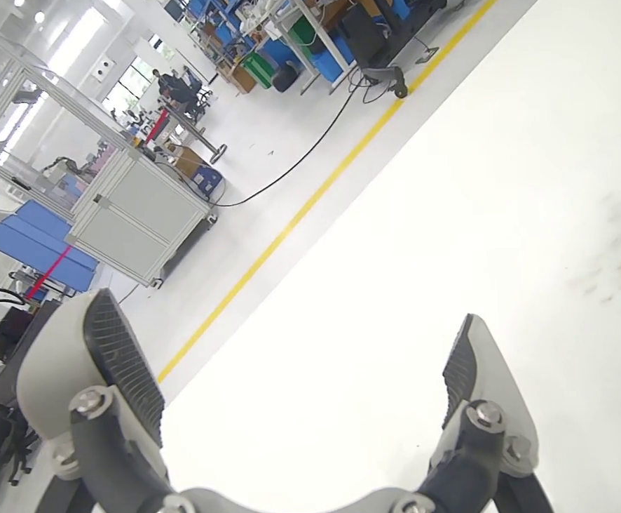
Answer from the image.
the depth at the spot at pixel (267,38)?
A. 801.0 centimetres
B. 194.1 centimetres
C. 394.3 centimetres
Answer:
C. 394.3 centimetres
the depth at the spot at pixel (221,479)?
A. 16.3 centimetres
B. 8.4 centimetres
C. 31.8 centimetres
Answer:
C. 31.8 centimetres
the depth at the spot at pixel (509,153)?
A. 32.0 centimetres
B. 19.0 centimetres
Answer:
A. 32.0 centimetres
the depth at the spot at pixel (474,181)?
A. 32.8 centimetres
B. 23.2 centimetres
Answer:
A. 32.8 centimetres
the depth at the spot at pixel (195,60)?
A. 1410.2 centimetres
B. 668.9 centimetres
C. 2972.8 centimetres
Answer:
B. 668.9 centimetres
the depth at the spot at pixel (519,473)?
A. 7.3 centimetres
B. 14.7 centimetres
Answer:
A. 7.3 centimetres
